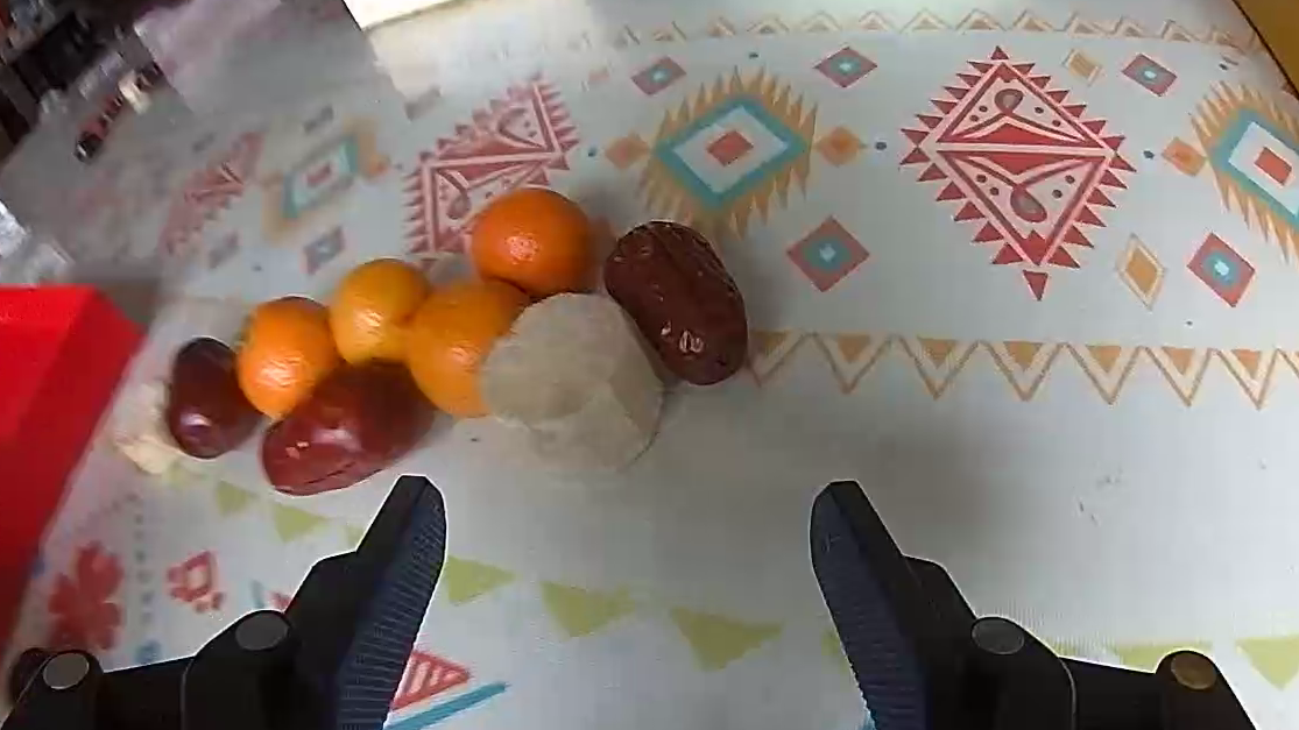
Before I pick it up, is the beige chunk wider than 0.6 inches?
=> Yes
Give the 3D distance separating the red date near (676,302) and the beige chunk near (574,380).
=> Somewhere around 1.2 inches.
